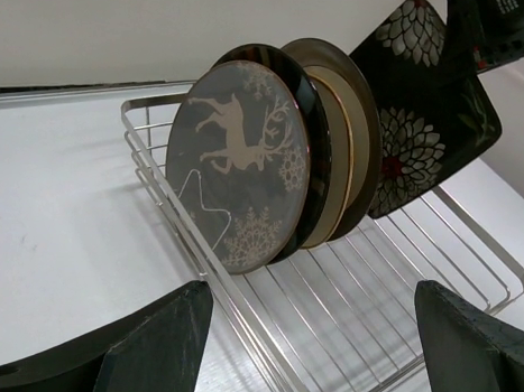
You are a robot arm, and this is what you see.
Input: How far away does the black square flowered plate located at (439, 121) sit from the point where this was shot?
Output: 46.8 cm
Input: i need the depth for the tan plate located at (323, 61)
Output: 42.9 cm
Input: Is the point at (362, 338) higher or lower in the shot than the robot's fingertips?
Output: lower
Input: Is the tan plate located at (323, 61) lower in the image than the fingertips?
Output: no
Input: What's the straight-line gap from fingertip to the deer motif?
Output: 34.3 cm
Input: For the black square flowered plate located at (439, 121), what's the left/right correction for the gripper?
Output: right by 12.5 cm
